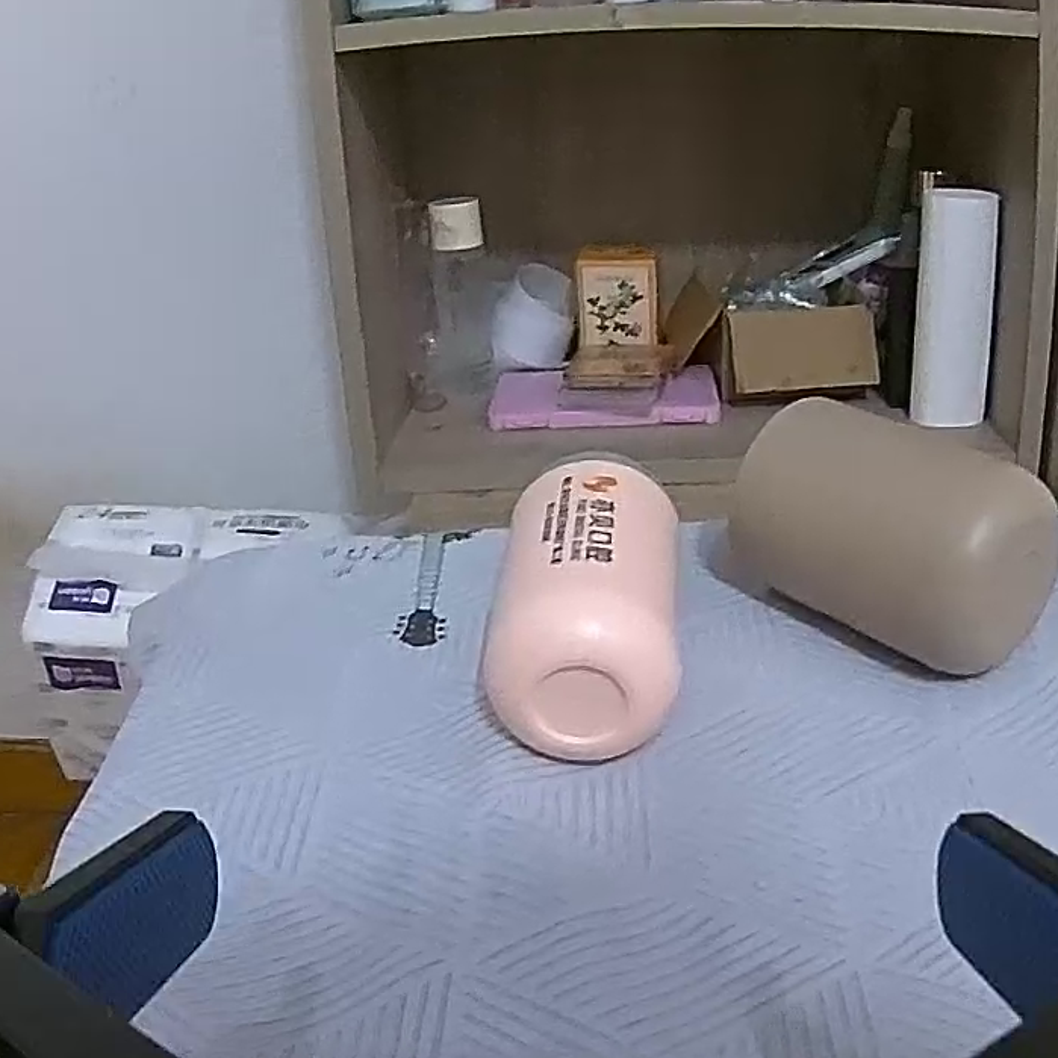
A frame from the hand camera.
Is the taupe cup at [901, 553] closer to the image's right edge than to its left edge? Yes
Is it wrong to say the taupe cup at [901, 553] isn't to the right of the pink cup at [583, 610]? Yes
